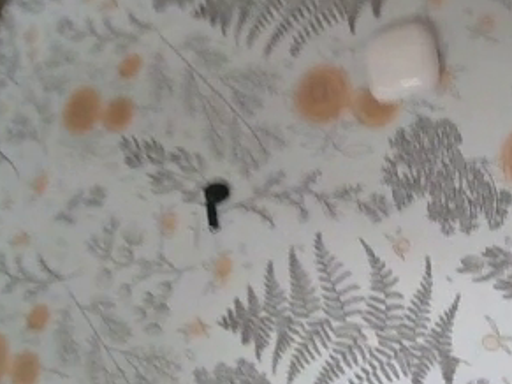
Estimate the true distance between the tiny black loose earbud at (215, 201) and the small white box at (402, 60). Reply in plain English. About 15.7 centimetres apart.
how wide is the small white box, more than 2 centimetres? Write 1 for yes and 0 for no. 1
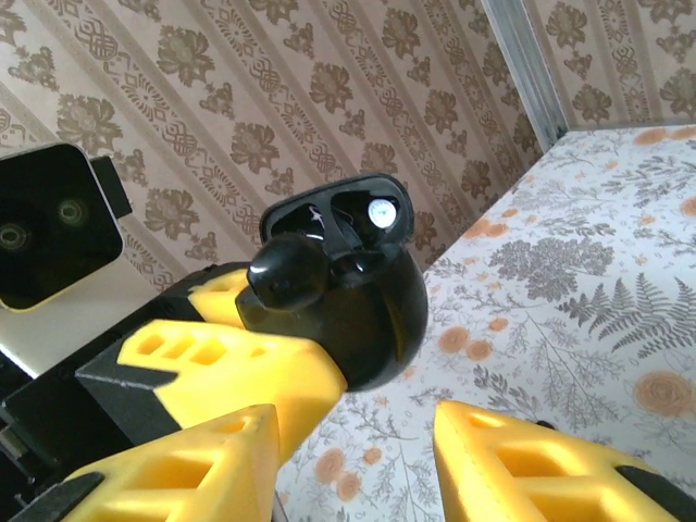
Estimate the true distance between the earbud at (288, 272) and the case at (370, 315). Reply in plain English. About 1.9 centimetres apart.
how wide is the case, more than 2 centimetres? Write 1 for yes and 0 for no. 1
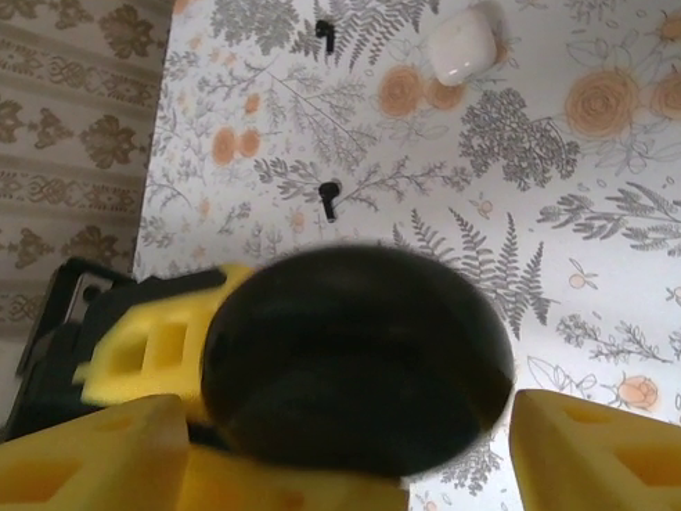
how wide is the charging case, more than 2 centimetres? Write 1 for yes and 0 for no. 1
